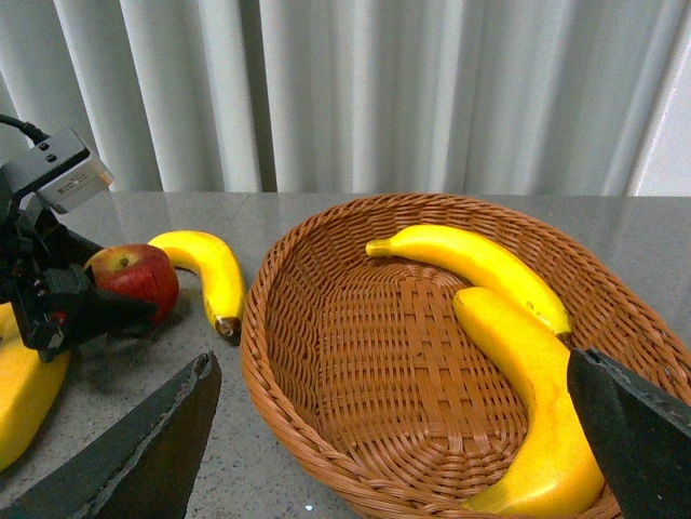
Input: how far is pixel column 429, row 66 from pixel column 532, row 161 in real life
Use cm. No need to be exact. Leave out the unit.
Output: 20
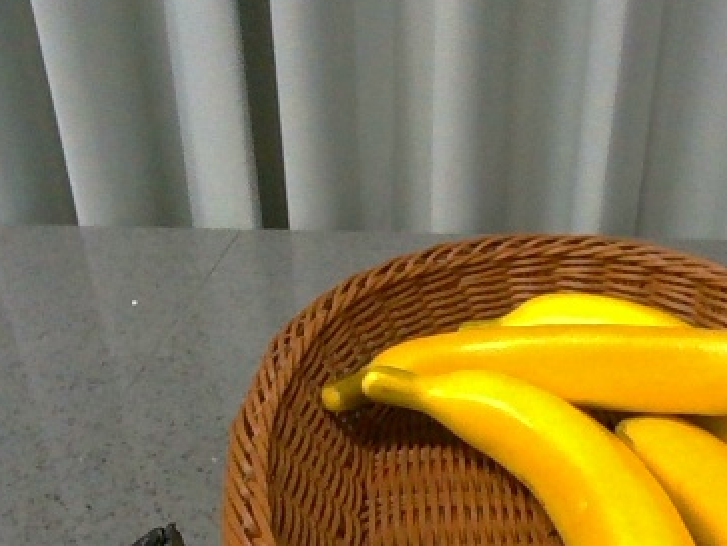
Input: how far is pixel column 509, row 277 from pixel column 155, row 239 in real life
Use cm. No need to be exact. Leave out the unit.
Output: 32
